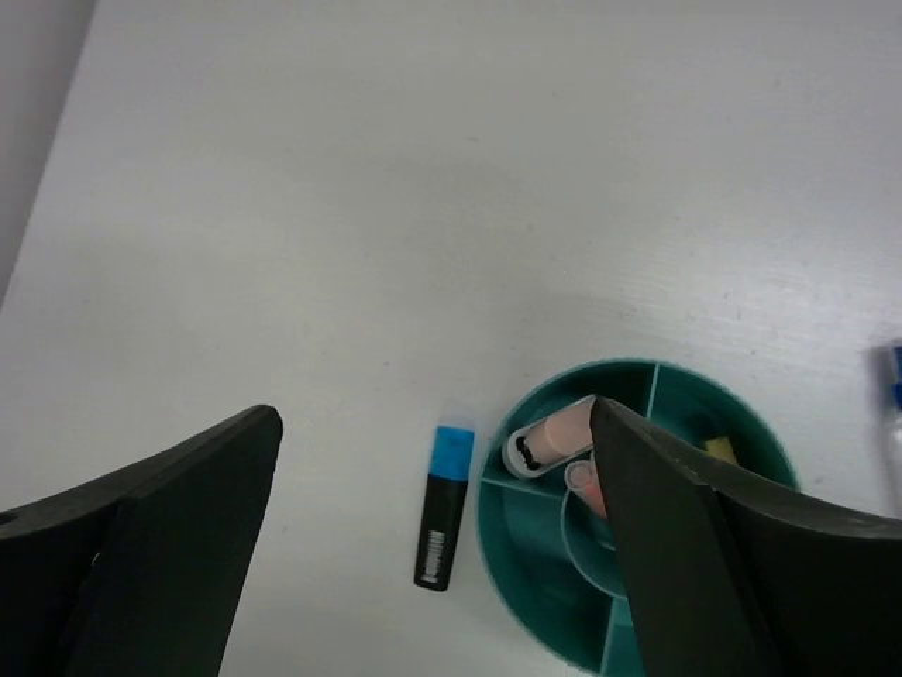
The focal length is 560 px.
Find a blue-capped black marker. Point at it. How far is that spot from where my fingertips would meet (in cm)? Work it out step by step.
Where the fingertips would meet: pixel (434, 414), depth: about 14.9 cm
Blue-capped black marker: pixel (453, 450), depth: about 36.4 cm
Forward = object depth - fingertip depth = 36.4 - 14.9 = 21.5 cm
Right of the fingertips: about 0.5 cm
Down from the fingertips: about 5.1 cm
Straight-line distance = sqrt(forward^2 + right^2 + down^2) = sqrt(21.5^2 + 0.5^2 + 5.1^2) = 22.1 cm
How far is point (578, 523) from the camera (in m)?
0.253
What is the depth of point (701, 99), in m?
0.372
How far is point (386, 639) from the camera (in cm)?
37.1
